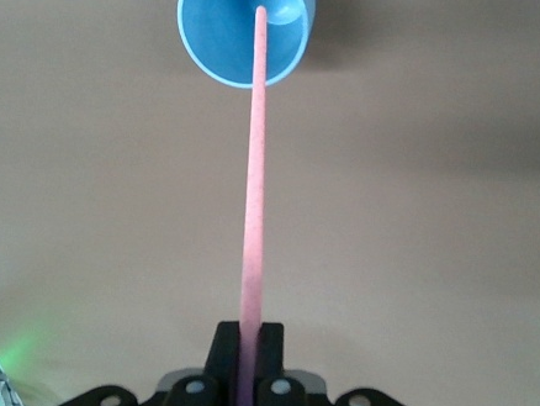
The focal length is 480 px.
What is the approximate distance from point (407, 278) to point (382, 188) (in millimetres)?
109

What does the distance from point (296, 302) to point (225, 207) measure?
0.457 ft

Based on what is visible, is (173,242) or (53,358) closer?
(173,242)

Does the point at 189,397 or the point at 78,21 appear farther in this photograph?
the point at 78,21

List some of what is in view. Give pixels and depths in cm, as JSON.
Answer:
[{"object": "cup", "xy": [245, 17], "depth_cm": 34.3}, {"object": "chopstick", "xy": [253, 201], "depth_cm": 17.3}]

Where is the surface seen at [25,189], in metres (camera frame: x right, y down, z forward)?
(-0.268, -0.015, 0.528)

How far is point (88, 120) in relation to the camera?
1.508 feet

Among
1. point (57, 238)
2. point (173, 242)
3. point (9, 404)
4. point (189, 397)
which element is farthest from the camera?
point (9, 404)

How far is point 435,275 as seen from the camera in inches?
18.61

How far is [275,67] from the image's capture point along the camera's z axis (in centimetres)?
29.6

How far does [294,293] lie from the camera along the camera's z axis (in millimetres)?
527

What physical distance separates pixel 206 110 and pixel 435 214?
0.23m

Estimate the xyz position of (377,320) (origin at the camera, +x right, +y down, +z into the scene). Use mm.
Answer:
(118, 127, 523)

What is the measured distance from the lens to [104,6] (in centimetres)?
39.3

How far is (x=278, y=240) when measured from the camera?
49.0 centimetres

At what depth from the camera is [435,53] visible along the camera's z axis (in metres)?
0.35

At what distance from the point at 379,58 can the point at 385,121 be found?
5.4 cm

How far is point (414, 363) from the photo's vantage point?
1.797 ft
